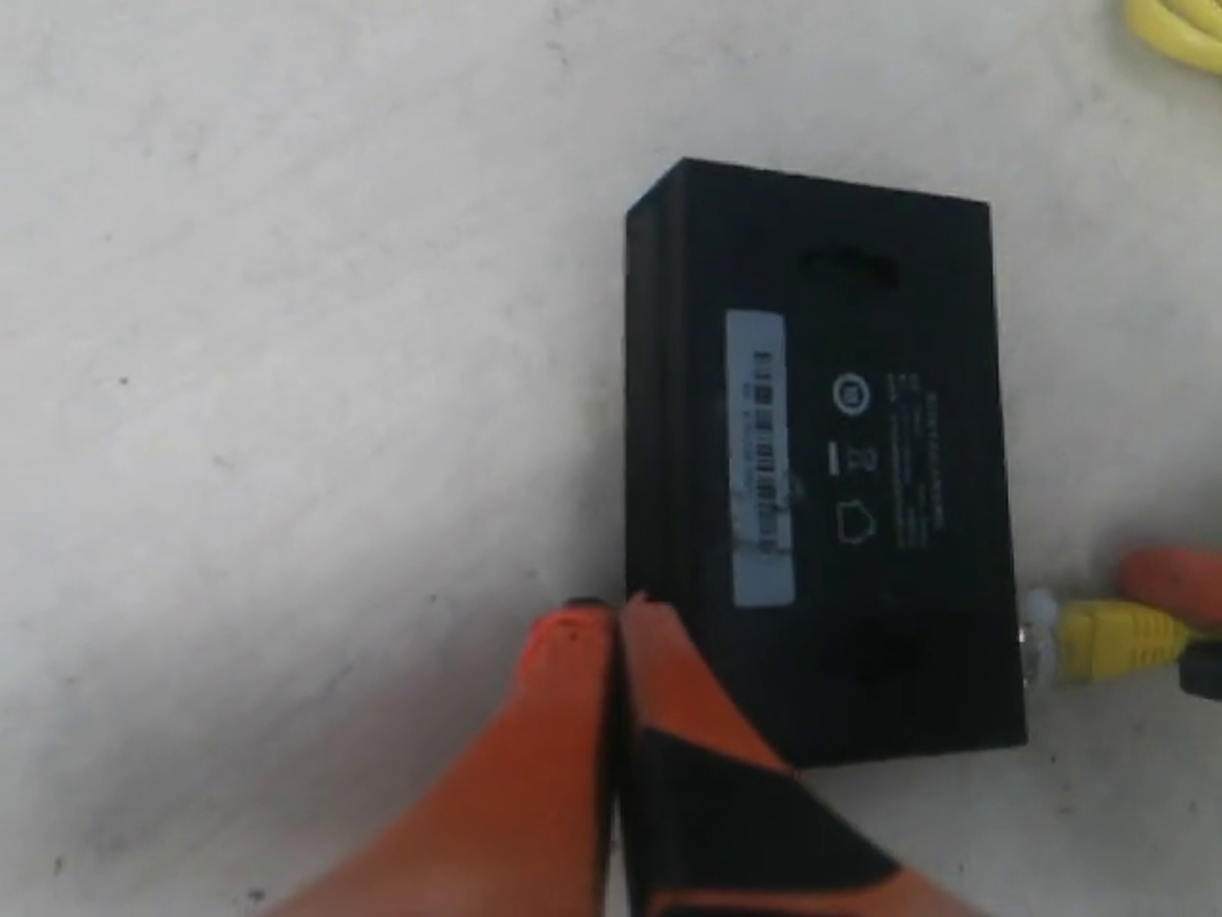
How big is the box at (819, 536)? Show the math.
Physical size ≈ 8.0 cm
Opposite edges: (802, 176), (830, 764)
Size in the image = √((830 − 802)² + (764 − 176)²) = 589 px
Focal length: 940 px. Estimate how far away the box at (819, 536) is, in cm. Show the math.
Distance from the camera = focal length × physical size / size in the image = 940 × 8.0 / 589 = 12.8 cm
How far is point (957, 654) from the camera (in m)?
0.131
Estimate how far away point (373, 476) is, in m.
0.132
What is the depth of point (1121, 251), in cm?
18.8
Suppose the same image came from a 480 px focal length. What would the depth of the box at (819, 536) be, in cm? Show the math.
Distance from the camera = focal length × physical size / size in the image = 480 × 8.0 / 589 = 6.5 cm
